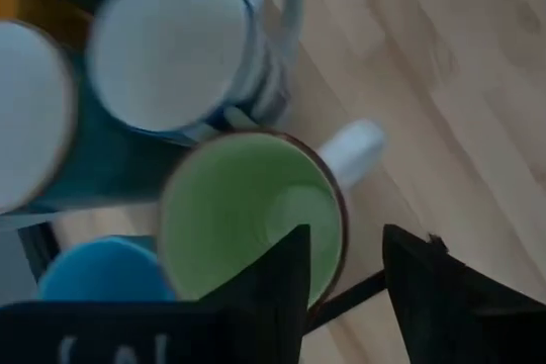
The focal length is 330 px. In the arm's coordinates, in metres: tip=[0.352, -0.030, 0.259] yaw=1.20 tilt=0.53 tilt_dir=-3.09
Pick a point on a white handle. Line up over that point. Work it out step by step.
White handle: at (357, 145)
Where the gripper would land: (389, 232)
Offset right in the image ~ -0.004 m
Offset up in the image ~ 0.043 m
Image right, in the arm's axes = (cos(yaw), sin(yaw)) = (cos(1.20), sin(1.20)) = (0.362, 0.932)
Image up, in the arm's axes = (-sin(yaw), cos(yaw)) = (-0.932, 0.362)
Move = offset right * image right + offset up * image up = -0.004 * (0.362, 0.932) + 0.043 * (-0.932, 0.362) = (-0.042, 0.012) m
Goal = tip + move = (0.352, -0.030) + (-0.042, 0.012) = (0.310, -0.018) m
Length of the move = sqrt((-0.042)**2 + 0.012**2) = 0.044 m
Lined up to begin with (within 0.02 m)? 0.044 >= 0.02, so no
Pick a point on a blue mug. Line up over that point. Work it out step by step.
Blue mug: at (108, 271)
Where the gripper would land: (389, 232)
Offset right in the image ~ -0.144 m
Offset up in the image ~ -0.018 m
Image right, in the arm's axes = (cos(yaw), sin(yaw)) = (cos(1.20), sin(1.20)) = (0.362, 0.932)
Image up, in the arm's axes = (-sin(yaw), cos(yaw)) = (-0.932, 0.362)
Move = offset right * image right + offset up * image up = -0.144 * (0.362, 0.932) + (-0.018) * (-0.932, 0.362) = (-0.035, -0.141) m
Goal = tip + move = (0.352, -0.030) + (-0.035, -0.141) = (0.317, -0.171) m
Length of the move = sqrt((-0.035)**2 + (-0.141)**2) = 0.145 m
Lined up to begin with (within 0.02 m)? 0.145 >= 0.02, so no
